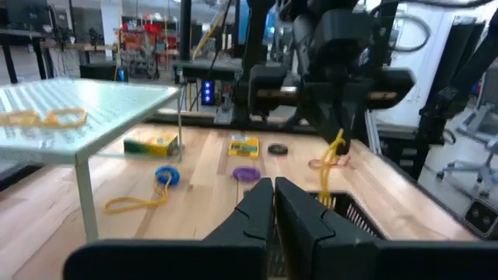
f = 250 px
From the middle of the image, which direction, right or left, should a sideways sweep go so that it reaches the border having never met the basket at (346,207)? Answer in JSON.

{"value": "left"}

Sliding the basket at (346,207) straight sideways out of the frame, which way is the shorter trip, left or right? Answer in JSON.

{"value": "right"}

